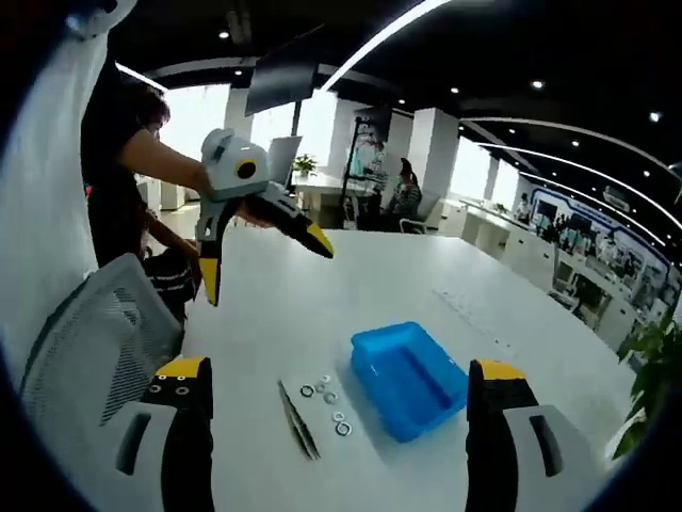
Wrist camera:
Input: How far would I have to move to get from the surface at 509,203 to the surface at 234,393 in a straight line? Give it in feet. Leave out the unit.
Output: 20.5
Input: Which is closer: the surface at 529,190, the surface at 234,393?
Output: surface at 234,393
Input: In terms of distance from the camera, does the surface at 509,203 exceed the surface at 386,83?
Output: yes
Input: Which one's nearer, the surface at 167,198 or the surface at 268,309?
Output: surface at 268,309
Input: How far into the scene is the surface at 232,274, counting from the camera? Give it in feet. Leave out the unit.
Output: 1.5
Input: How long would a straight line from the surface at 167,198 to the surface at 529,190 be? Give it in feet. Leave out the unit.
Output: 26.3
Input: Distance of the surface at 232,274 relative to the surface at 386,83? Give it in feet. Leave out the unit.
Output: 13.5
